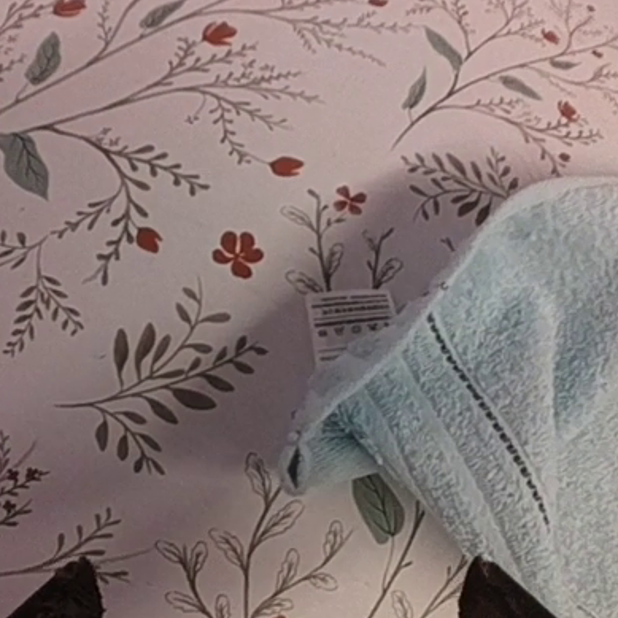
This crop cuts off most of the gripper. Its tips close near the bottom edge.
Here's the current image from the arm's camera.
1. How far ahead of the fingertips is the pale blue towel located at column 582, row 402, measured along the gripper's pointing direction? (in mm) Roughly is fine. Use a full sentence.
The approach-axis offset between the TCP and the pale blue towel is 64 millimeters.
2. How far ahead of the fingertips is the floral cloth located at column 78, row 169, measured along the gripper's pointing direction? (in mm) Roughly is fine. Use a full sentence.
The approach-axis offset between the TCP and the floral cloth is 129 millimeters.
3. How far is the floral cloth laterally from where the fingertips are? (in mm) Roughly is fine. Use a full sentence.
The side-to-side move that centers the gripper on the floral cloth is 75 millimeters to the left.
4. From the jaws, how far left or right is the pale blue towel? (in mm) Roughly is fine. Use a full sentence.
The left/right gap between the gripper fingers and the pale blue towel measures 95 millimeters to the right.
